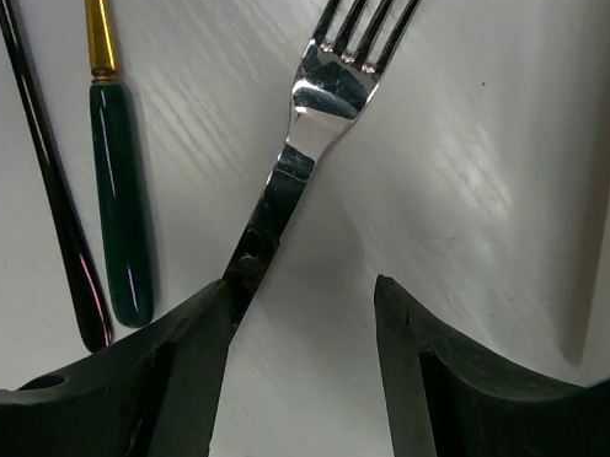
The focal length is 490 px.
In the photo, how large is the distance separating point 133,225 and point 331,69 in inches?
3.14

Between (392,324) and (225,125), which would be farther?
(225,125)

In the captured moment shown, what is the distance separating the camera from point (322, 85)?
0.15 metres

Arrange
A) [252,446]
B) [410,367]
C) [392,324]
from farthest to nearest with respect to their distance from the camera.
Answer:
[252,446]
[392,324]
[410,367]

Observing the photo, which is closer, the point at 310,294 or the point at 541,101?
the point at 541,101

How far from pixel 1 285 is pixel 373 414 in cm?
14.4

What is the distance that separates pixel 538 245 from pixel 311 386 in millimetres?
96

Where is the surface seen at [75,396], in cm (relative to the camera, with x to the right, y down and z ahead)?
(-2.9, 2.2, 6.3)

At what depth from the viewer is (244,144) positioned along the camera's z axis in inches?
6.13

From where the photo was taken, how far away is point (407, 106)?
0.489 feet

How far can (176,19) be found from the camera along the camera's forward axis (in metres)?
0.14

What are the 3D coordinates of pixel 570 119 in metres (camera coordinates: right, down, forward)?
(0.083, -0.034, 0.148)

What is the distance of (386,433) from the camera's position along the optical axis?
0.19 metres

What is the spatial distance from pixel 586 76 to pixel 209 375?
5.48 inches

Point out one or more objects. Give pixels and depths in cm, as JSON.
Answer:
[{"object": "slim dark fork", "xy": [41, 134], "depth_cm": 15.5}, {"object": "dark green handle", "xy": [121, 197], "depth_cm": 15.5}, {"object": "silver fork", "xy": [320, 98], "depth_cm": 14.9}]

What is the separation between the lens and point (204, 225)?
165 mm

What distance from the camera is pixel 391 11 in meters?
0.14

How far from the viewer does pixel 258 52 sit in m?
0.15
